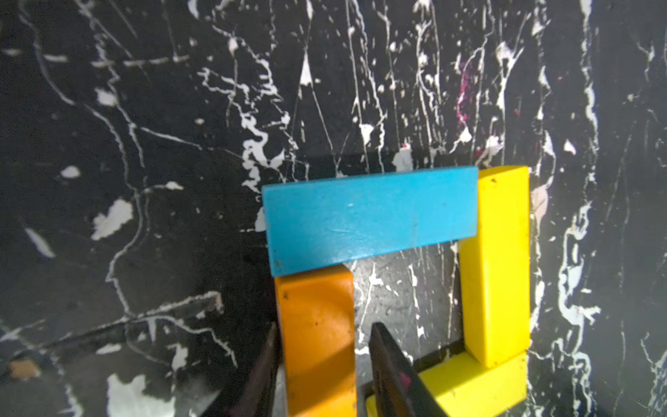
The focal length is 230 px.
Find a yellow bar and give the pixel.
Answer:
(496, 260)

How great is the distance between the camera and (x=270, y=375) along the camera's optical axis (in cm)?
6.5

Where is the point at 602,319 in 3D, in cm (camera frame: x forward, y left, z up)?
(16.3, -19.3, -7.5)

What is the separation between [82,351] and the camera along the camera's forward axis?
7.8cm

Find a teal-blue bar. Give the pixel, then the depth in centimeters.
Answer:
(370,215), 8.6 centimeters

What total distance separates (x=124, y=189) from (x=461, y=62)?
14.2 centimetres

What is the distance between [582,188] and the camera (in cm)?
14.0

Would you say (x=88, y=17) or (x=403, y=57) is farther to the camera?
(x=403, y=57)

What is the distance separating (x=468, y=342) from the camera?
122mm

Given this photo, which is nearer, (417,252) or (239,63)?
(239,63)

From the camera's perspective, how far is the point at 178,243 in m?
0.082

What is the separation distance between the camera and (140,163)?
0.076 metres

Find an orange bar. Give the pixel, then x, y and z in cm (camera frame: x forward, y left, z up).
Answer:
[316, 338], at (7.8, 0.3, -4.2)

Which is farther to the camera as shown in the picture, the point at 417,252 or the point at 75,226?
the point at 417,252

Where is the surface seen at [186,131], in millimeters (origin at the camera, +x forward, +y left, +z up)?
(79, 47, 23)

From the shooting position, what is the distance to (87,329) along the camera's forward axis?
0.077m

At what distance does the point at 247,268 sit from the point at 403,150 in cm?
8.0

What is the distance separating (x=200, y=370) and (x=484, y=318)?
0.406 ft

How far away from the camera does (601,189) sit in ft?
0.479
